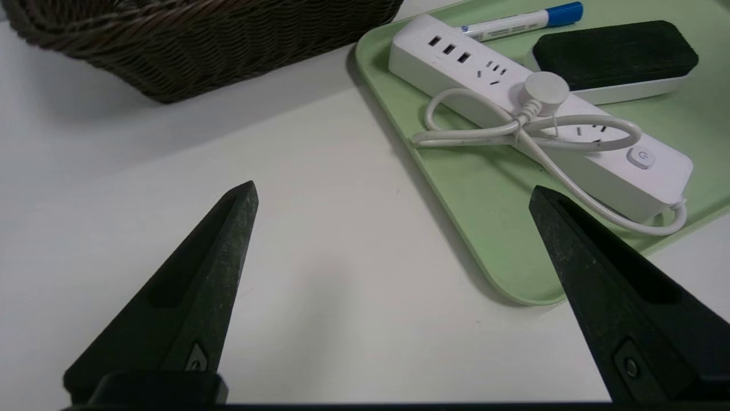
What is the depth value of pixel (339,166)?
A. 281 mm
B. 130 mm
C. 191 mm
A. 281 mm
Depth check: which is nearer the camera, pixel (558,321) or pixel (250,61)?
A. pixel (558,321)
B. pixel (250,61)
A. pixel (558,321)
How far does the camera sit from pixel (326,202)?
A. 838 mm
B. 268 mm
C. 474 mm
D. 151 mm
B. 268 mm
